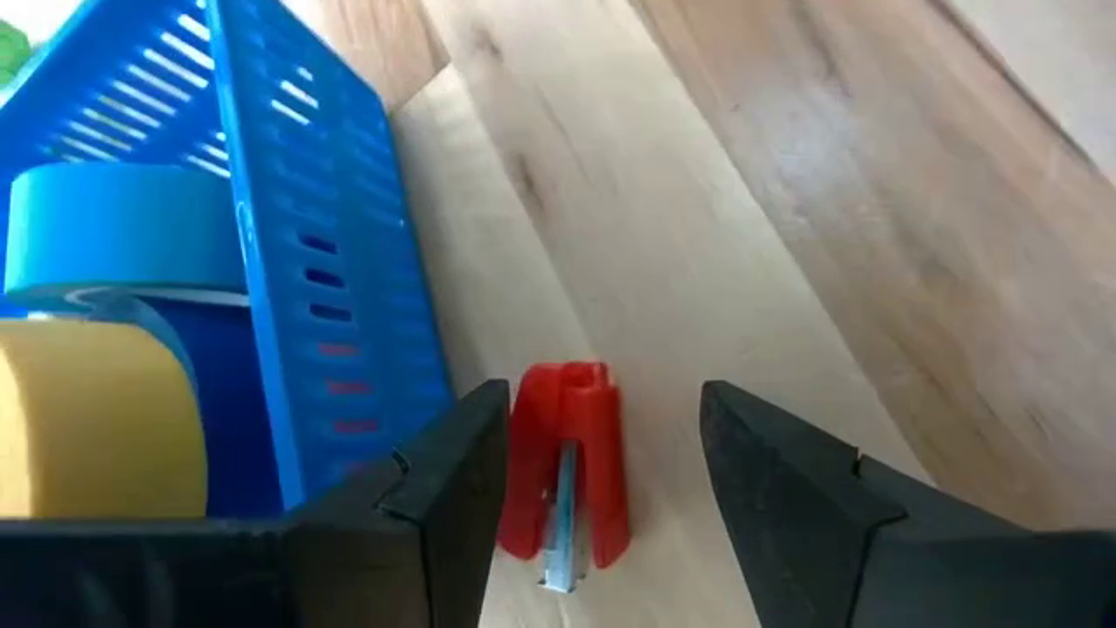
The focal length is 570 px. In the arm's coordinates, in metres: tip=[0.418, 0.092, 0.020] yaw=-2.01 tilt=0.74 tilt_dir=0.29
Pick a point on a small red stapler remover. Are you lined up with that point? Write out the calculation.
Small red stapler remover: pixel (567, 461)
Where the gripper would land if it went straight down: (621, 421)
Gap right in the image ≈ -0.010 m
Gap up in the image ≈ -0.008 m
Image right, in the arm's axes = (cos(yaw), sin(yaw)) = (cos(-2.01), sin(-2.01)) = (-0.425, -0.905)
Image up, in the arm's axes = (-sin(yaw), cos(yaw)) = (0.905, -0.425)
Move = gap right × image right + gap up × image up = -0.010 × (-0.425, -0.905) + (-0.008) × (0.905, -0.425) = (-0.003, 0.012) m
New position = tip + move = (0.418, 0.092) + (-0.003, 0.012) = (0.415, 0.104) m
Length of the move = √((-0.003)² + 0.012²) = 0.012 m
Lined up (within 0.02 m)? 0.012 < 0.02, so yes
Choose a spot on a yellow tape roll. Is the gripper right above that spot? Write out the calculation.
Yellow tape roll: pixel (88, 428)
Where the gripper would land if it went straight down: (621, 421)
Gap right in the image ≈ -0.058 m
Gap up in the image ≈ -0.002 m
Image right, in the arm's axes = (cos(yaw), sin(yaw)) = (cos(-2.01), sin(-2.01)) = (-0.425, -0.905)
Image up, in the arm's axes = (-sin(yaw), cos(yaw)) = (0.905, -0.425)
Move = gap right × image right + gap up × image up = -0.058 × (-0.425, -0.905) + (-0.002) × (0.905, -0.425) = (0.023, 0.053) m
New position = tip + move = (0.418, 0.092) + (0.023, 0.053) = (0.441, 0.145) m
Length of the move = √(0.023² + 0.053²) = 0.058 m
Lined up (within 0.02 m)? 0.058 ≥ 0.02, so no
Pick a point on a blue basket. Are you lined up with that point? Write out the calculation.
Blue basket: pixel (333, 262)
Where the gripper would land if it went straight down: (621, 421)
Gap right in the image ≈ -0.043 m
Gap up in the image ≈ 0.030 m
Image right, in the arm's axes = (cos(yaw), sin(yaw)) = (cos(-2.01), sin(-2.01)) = (-0.425, -0.905)
Image up, in the arm's axes = (-sin(yaw), cos(yaw)) = (0.905, -0.425)
Move = gap right × image right + gap up × image up = -0.043 × (-0.425, -0.905) + 0.030 × (0.905, -0.425) = (0.045, 0.026) m
New position = tip + move = (0.418, 0.092) + (0.045, 0.026) = (0.463, 0.118) m
Length of the move = √(0.045² + 0.026²) = 0.052 m
Lined up (within 0.02 m)? 0.052 ≥ 0.02, so no
